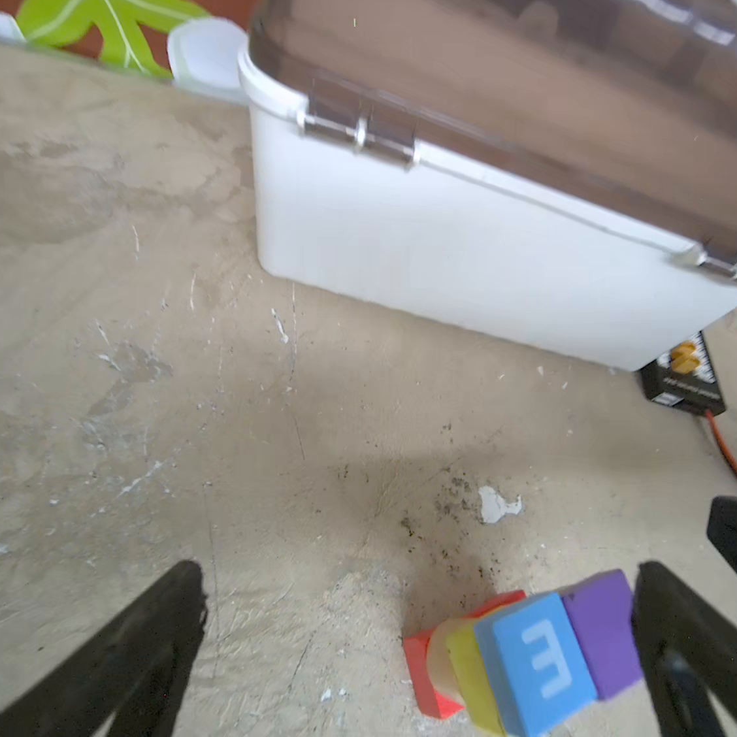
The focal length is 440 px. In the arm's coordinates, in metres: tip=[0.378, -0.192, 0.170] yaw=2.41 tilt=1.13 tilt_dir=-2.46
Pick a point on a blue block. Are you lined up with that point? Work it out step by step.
Blue block: pixel (528, 645)
Spot straight below the gripper: (308, 648)
Error right in the image ≈ 0.054 m
Error up in the image ≈ -0.005 m
Image right, in the arm's axes = (cos(yaw), sin(yaw)) = (cos(2.41), sin(2.41)) = (-0.744, 0.668)
Image up, in the arm's axes = (-sin(yaw), cos(yaw)) = (-0.668, -0.744)
Move = error right · image right + error up · image up = 0.054 · (-0.744, 0.668) + (-0.005) · (-0.668, -0.744) = (-0.037, 0.040) m
New position = tip + move = (0.378, -0.192) + (-0.037, 0.040) = (0.341, -0.152) m
Length of the move = √((-0.037)² + 0.040²) = 0.054 m
Lined up (within 0.02 m)? 0.054 ≥ 0.02, so no
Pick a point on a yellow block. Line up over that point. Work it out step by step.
Yellow block: pixel (462, 643)
Spot straight below the gripper: (308, 648)
Error right in the image ≈ 0.045 m
Error up in the image ≈ -0.002 m
Image right, in the arm's axes = (cos(yaw), sin(yaw)) = (cos(2.41), sin(2.41)) = (-0.744, 0.668)
Image up, in the arm's axes = (-sin(yaw), cos(yaw)) = (-0.668, -0.744)
Move = error right · image right + error up · image up = 0.045 · (-0.744, 0.668) + (-0.002) · (-0.668, -0.744) = (-0.032, 0.032) m
New position = tip + move = (0.378, -0.192) + (-0.032, 0.032) = (0.346, -0.160) m
Length of the move = √((-0.032)² + 0.032²) = 0.045 m
Lined up before moving (within 0.02 m)? 0.045 ≥ 0.02, so no
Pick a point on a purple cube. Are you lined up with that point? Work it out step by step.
Purple cube: pixel (598, 602)
Spot straight below the gripper: (308, 648)
Error right in the image ≈ 0.083 m
Error up in the image ≈ 0.008 m
Image right, in the arm's axes = (cos(yaw), sin(yaw)) = (cos(2.41), sin(2.41)) = (-0.744, 0.668)
Image up, in the arm's axes = (-sin(yaw), cos(yaw)) = (-0.668, -0.744)
Move = error right · image right + error up · image up = 0.083 · (-0.744, 0.668) + 0.008 · (-0.668, -0.744) = (-0.067, 0.049) m
New position = tip + move = (0.378, -0.192) + (-0.067, 0.049) = (0.311, -0.143) m
Length of the move = √((-0.067)² + 0.049²) = 0.083 m
Lined up (within 0.02 m)? 0.083 ≥ 0.02, so no
